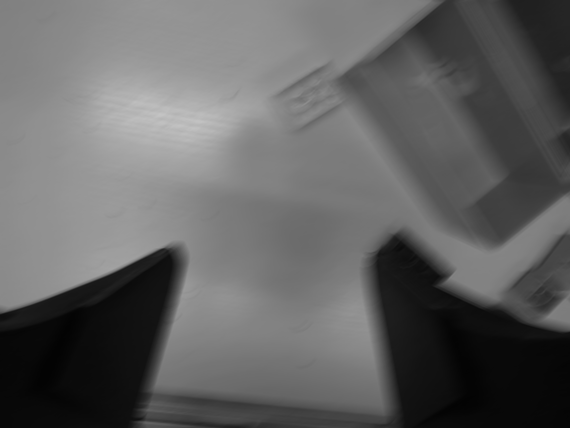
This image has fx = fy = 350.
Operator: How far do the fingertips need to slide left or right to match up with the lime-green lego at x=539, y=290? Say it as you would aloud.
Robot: Twenty-four centimetres to the right
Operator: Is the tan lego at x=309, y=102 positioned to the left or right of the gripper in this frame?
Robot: Right
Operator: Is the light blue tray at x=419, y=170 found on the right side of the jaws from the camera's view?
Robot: Yes
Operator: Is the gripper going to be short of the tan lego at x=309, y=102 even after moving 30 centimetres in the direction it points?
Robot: No
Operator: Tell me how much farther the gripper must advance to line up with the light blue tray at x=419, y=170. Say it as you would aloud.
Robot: Twelve centimetres
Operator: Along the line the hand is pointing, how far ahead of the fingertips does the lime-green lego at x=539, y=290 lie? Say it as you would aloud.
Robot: Seven centimetres
